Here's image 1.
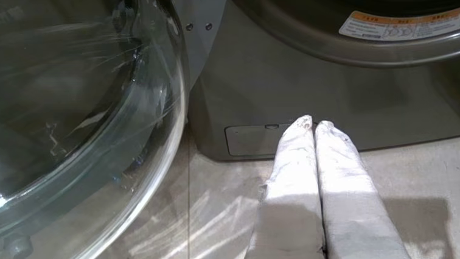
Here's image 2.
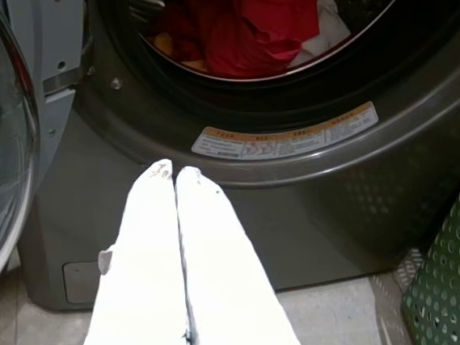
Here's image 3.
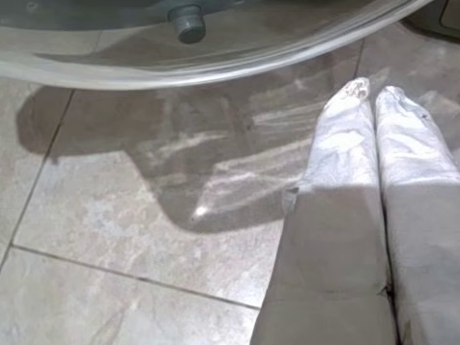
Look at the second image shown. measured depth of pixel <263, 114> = 67cm
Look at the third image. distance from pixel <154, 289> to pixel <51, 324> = 11cm
